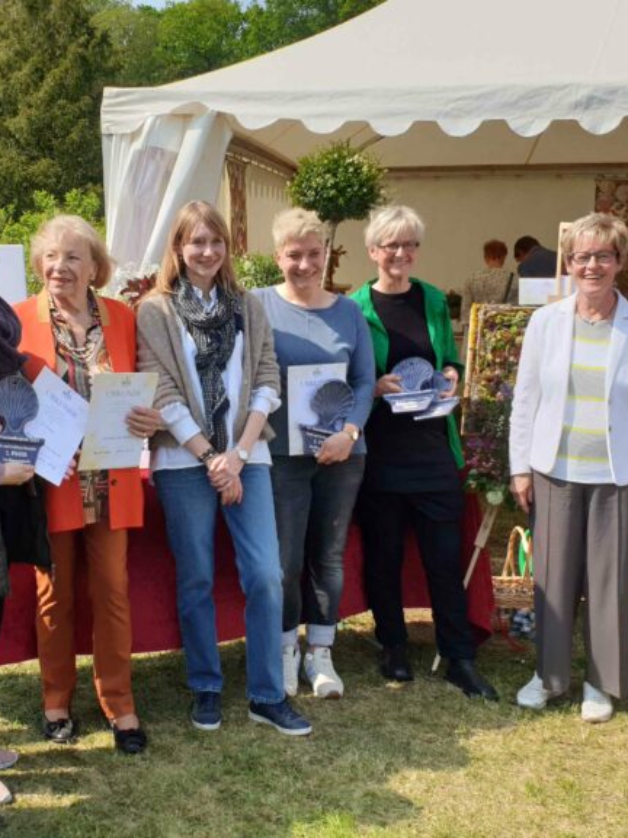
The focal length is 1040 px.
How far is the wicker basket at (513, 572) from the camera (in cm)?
395.9
